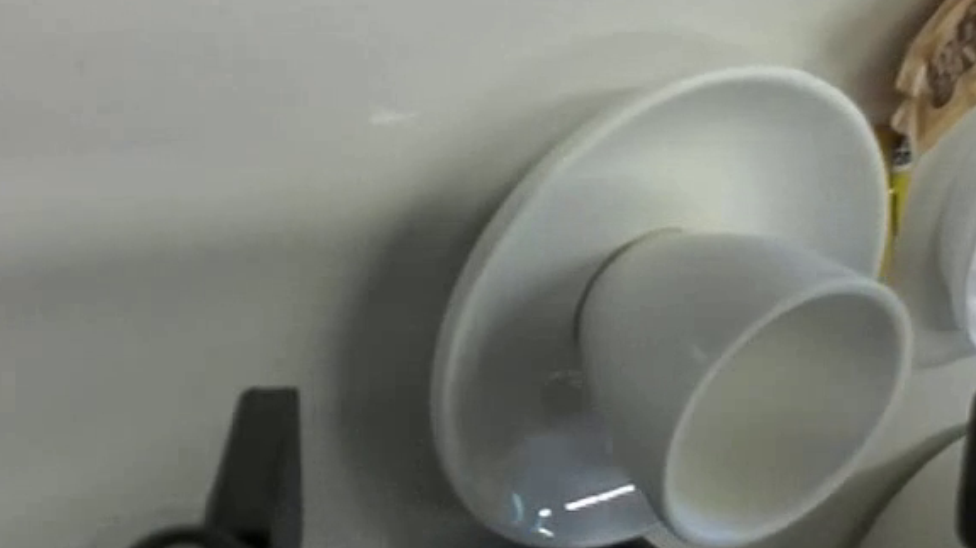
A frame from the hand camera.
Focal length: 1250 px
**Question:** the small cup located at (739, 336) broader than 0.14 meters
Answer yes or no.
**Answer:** No

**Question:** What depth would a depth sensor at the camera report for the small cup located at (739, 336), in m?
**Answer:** 0.222 meters

